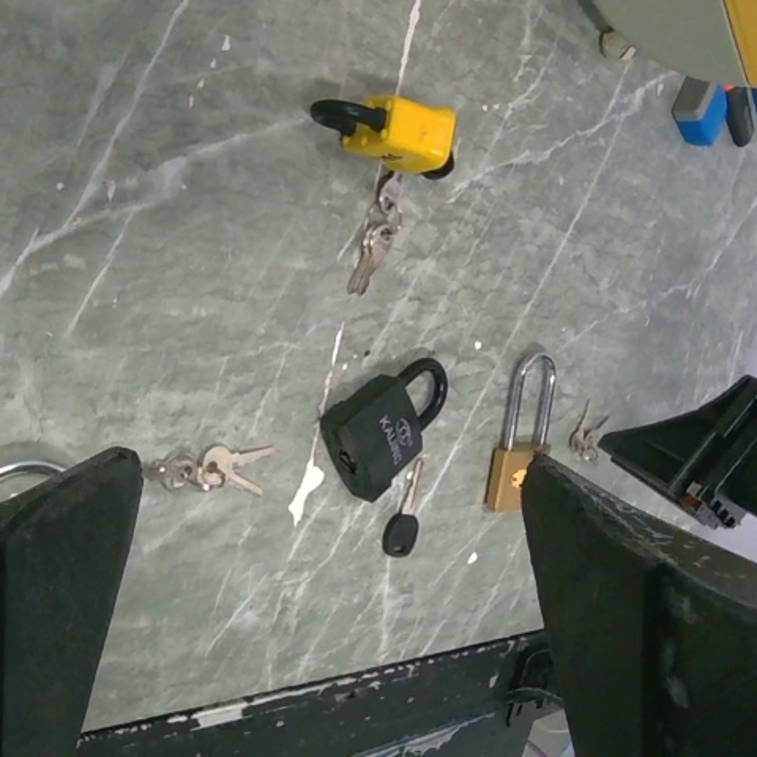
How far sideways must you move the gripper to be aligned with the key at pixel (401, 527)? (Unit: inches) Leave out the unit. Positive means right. 1.3
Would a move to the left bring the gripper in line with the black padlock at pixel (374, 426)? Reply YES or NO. NO
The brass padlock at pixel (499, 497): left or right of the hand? right
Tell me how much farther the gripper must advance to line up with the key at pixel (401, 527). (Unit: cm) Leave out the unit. 12.1
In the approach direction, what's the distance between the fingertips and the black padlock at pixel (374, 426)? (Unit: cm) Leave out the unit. 13.2
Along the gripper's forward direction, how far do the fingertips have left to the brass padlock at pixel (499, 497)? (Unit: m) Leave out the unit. 0.161
